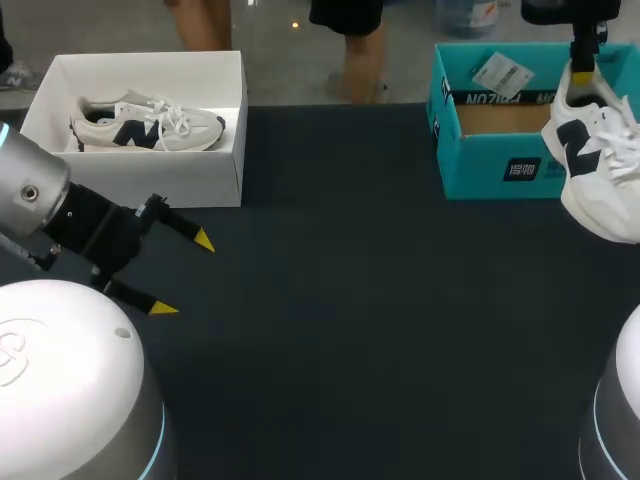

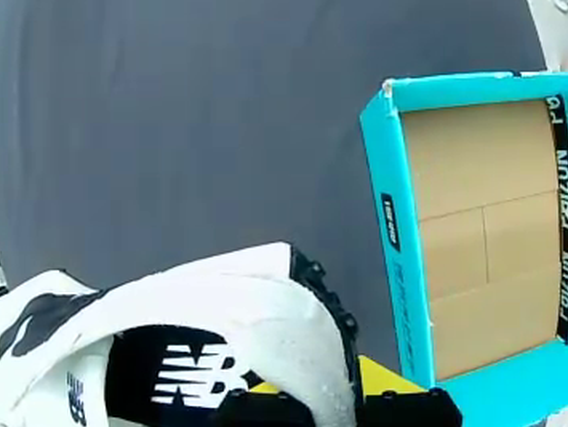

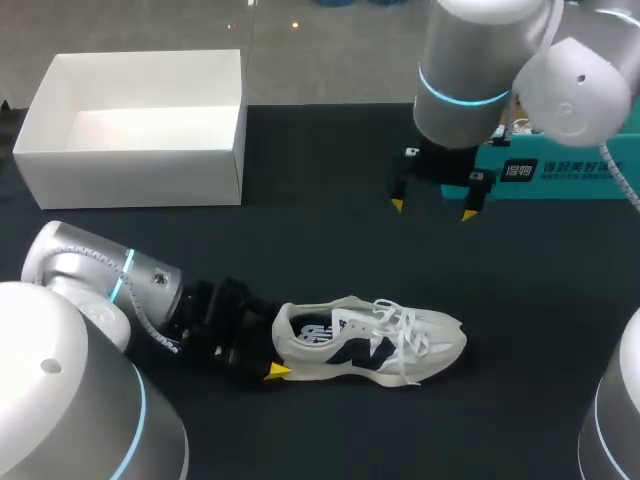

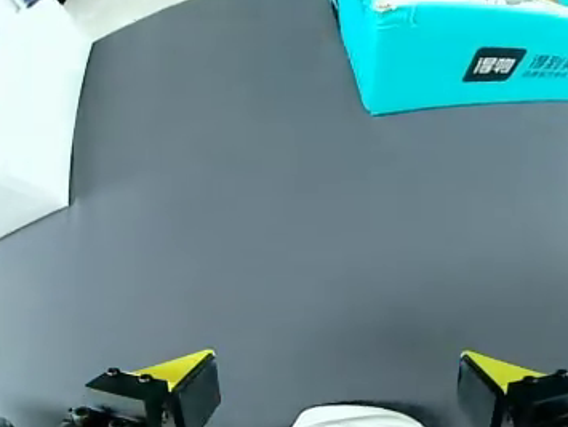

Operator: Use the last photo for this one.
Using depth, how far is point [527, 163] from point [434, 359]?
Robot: 23.4 centimetres
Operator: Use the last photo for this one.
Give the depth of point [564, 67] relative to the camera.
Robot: 24.0 centimetres
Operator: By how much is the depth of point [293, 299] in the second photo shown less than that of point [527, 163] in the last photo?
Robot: 19.8 centimetres
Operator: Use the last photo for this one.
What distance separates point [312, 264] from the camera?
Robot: 30.9 centimetres
